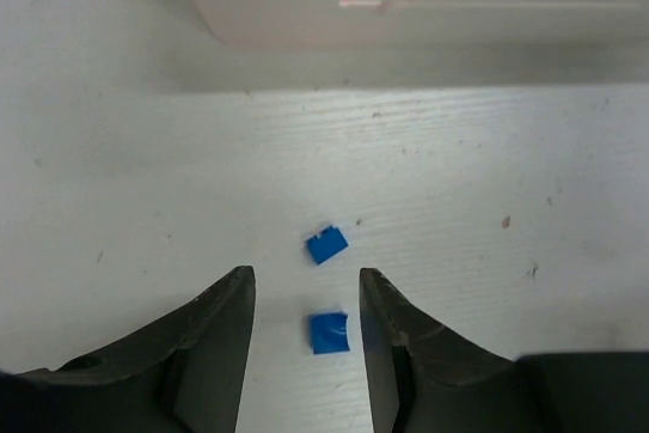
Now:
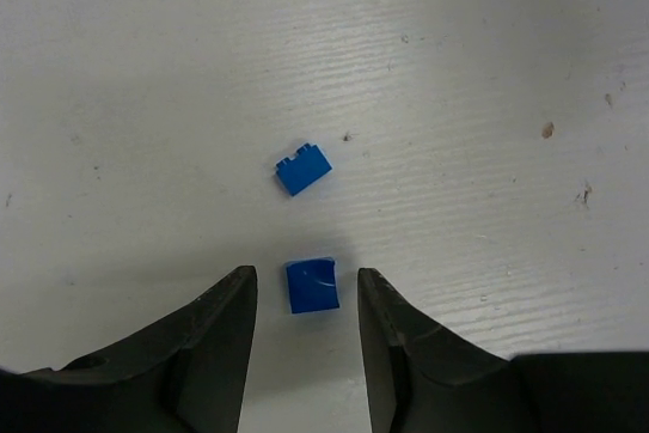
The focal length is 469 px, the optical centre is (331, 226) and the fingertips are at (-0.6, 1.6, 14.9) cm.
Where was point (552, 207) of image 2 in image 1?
[509, 280]
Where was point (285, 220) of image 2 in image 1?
[311, 282]
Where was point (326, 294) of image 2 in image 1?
[339, 340]
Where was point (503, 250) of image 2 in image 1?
[472, 312]
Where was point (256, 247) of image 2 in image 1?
[287, 301]
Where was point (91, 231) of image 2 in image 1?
[161, 284]
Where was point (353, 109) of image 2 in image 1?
[364, 201]
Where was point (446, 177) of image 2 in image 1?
[431, 254]
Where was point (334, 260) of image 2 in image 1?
[346, 314]
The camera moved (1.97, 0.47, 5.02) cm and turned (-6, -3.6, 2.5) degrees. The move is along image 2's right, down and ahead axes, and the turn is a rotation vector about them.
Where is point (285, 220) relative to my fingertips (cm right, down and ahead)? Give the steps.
In image 1: (311, 282)
Lens distortion: small
Without the rotation = (311, 282) rotated by (6, 3.6, -2.5) degrees = (342, 233)
Parallax in x = 342 − 285 = 57 px
Pixels from centre = 342 − 331 = 11 px
Depth = (focal length × move right − pixels from centre × move ahead) / parallax = (469 × 1.97 − 11 × 5.02) / 57 = (923.93 − 55.22) / 57 = 868.71 / 57 = 15.2 cm
Right of the camera = (x − centre x) × depth / focal length = (285 − 331) × 15.2 / 469 = -1.5 cm
Down from the camera = (y − centre y) × depth / focal length = (220 − 226) × 15.2 / 469 = -0.2 cm
Offset = (right, down, depth) − fingertips = (-1.5, -0.2, 15.2) − (-0.6, 1.6, 14.9) = (-0.9, -1.8, 0.3) cm
Would closing now pinch that exact spot? no
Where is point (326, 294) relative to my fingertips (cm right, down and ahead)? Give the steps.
In image 1: (339, 340)
Lens distortion: small
Without the rotation = (339, 340) rotated by (6, 3.6, -2.5) degrees = (372, 288)
Parallax in x = 372 − 326 = 46 px
Pixels from centre = 372 − 331 = 41 px
Depth = (focal length × move right − pixels from centre × move ahead) / parallax = (469 × 1.97 − 41 × 5.02) / 46 = (923.93 − 205.82) / 46 = 718.11 / 46 = 15.6 cm
Right of the camera = (x − centre x) × depth / focal length = (326 − 331) × 15.6 / 469 = -0.2 cm
Down from the camera = (y − centre y) × depth / focal length = (294 − 226) × 15.6 / 469 = 2.3 cm
Offset = (right, down, depth) − fingertips = (-0.2, 2.3, 15.6) − (-0.6, 1.6, 14.9) = (0.4, 0.7, 0.7) cm
Would closing now pinch that exact spot? yes
